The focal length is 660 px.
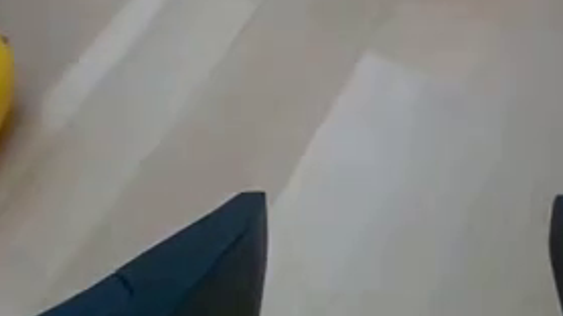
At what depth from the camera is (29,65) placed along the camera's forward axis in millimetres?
254

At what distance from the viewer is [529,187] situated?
249mm

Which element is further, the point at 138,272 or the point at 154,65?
the point at 154,65

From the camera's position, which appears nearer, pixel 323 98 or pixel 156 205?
pixel 156 205

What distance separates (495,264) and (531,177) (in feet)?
0.132

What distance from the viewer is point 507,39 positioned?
277 millimetres

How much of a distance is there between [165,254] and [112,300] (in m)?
0.013

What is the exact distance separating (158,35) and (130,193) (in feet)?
0.220

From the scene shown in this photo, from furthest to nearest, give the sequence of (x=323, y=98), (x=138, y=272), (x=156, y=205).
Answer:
(x=323, y=98) > (x=156, y=205) > (x=138, y=272)

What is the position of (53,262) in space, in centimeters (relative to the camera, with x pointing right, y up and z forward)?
(-7.4, -3.4, 22.5)

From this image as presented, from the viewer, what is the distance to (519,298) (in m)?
0.231

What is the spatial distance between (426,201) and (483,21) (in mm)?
92

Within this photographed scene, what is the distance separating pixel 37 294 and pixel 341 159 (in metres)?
0.113

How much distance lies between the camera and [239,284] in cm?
9.2

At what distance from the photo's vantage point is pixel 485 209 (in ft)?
0.800

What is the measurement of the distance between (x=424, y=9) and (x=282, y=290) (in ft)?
0.450

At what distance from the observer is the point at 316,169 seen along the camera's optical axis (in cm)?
24.6

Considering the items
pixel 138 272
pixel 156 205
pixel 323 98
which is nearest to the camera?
pixel 138 272

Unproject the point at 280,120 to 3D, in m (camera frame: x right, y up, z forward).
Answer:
(0.000, 0.015, 0.253)

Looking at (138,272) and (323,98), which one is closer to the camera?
(138,272)

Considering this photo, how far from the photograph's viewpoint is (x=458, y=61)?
0.888ft

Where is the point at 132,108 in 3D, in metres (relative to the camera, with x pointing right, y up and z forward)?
(-0.055, 0.019, 0.250)

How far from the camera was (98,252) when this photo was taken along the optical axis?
22.8cm
